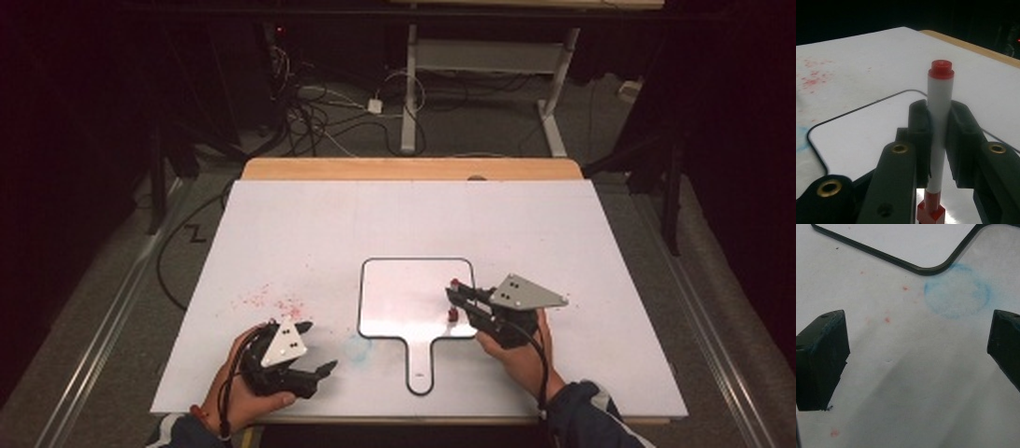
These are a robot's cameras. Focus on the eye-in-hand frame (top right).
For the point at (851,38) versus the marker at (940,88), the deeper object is the point at (851,38).
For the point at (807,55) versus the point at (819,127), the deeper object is the point at (807,55).
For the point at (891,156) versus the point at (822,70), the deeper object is the point at (822,70).
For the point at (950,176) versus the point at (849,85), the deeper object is the point at (849,85).
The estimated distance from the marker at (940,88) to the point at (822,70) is 32.1 centimeters.
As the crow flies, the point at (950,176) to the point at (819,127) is 15.1 centimeters.
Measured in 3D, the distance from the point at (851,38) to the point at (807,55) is 12.9 centimeters.
